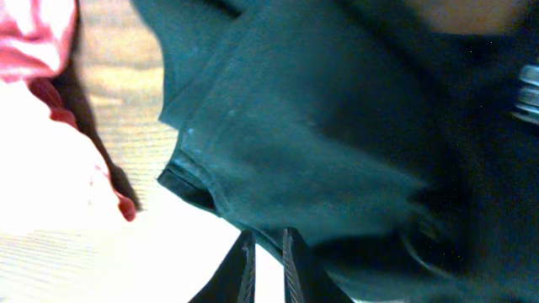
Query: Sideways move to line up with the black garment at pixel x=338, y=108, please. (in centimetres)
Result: right: 3.5
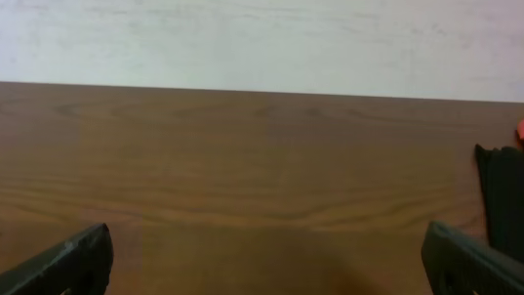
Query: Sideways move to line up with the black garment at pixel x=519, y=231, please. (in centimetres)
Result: right: 25.6
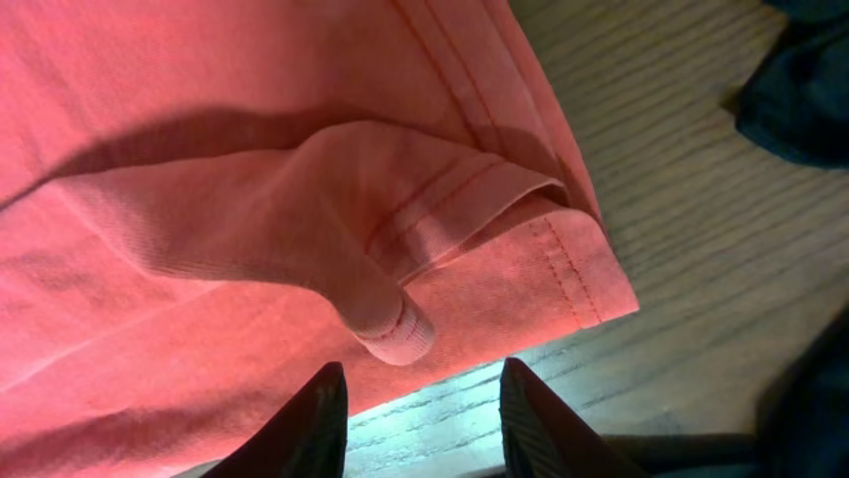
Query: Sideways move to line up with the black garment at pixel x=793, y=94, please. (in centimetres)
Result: right: 10.5
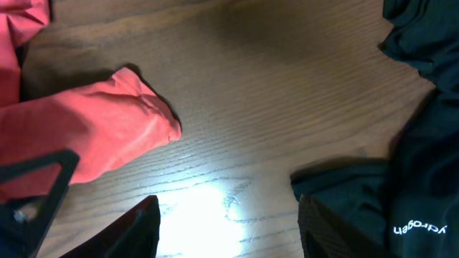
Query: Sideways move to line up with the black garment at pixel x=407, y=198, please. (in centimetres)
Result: right: 18.5
